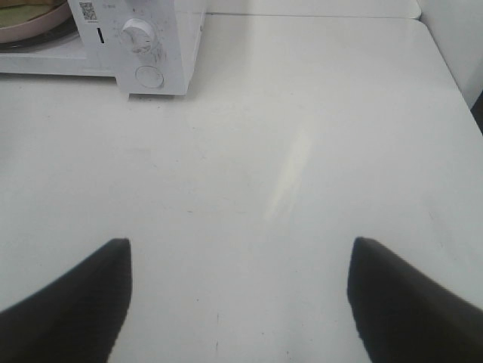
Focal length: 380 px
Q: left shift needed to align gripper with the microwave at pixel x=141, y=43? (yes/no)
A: yes
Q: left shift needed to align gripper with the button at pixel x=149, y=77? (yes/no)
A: yes
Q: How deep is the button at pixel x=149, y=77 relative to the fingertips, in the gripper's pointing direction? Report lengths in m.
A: 0.405
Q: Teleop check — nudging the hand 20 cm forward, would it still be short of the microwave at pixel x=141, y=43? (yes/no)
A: yes
